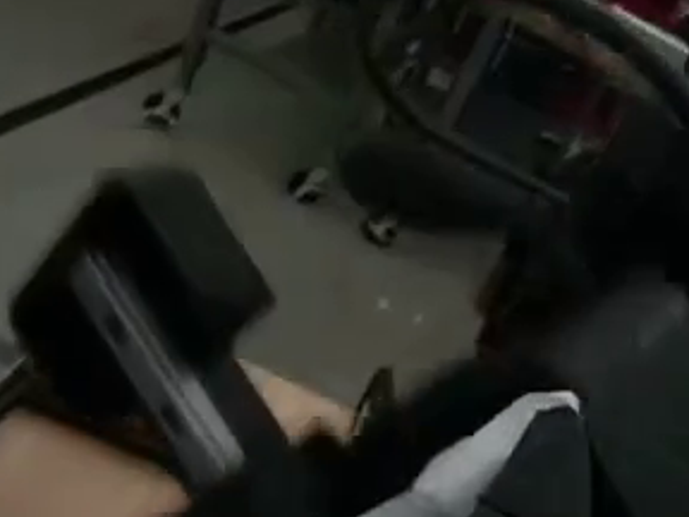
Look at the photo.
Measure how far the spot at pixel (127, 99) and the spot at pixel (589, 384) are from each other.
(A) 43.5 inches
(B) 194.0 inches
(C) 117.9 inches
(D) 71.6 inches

(C) 117.9 inches

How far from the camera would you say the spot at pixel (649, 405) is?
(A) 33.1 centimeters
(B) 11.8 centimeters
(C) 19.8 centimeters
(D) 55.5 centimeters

(B) 11.8 centimeters

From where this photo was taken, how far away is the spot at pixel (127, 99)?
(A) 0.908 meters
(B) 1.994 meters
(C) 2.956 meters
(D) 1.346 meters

(C) 2.956 meters

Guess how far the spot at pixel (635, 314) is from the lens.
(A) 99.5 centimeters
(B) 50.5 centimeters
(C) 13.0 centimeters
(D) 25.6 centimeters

(C) 13.0 centimeters

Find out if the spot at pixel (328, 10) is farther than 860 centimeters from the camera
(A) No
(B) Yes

(A) No

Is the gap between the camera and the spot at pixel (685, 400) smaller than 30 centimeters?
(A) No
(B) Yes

(B) Yes

